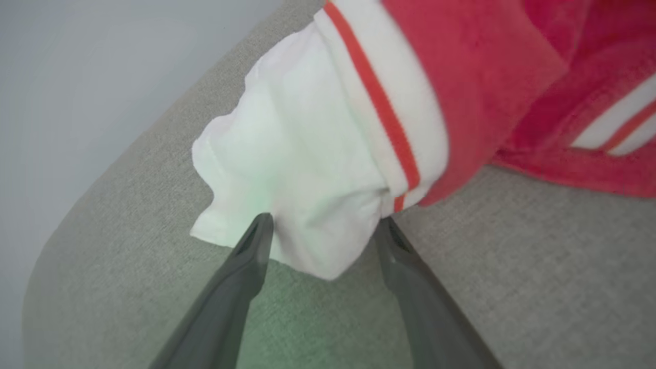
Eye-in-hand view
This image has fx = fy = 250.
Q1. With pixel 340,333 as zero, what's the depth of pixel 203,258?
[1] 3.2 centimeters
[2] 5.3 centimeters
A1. 1

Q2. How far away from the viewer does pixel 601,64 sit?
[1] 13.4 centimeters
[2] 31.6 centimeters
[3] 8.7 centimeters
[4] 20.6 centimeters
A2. 3

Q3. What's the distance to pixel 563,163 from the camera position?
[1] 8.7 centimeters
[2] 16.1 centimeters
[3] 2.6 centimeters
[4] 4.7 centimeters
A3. 1

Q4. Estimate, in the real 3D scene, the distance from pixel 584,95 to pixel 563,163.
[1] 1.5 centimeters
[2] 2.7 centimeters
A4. 2

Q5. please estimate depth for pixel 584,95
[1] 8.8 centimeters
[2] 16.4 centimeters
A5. 1

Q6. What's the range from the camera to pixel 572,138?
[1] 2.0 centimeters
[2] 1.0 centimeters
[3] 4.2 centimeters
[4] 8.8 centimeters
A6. 4

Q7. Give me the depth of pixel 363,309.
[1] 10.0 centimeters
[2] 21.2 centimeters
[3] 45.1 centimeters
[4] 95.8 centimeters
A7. 1

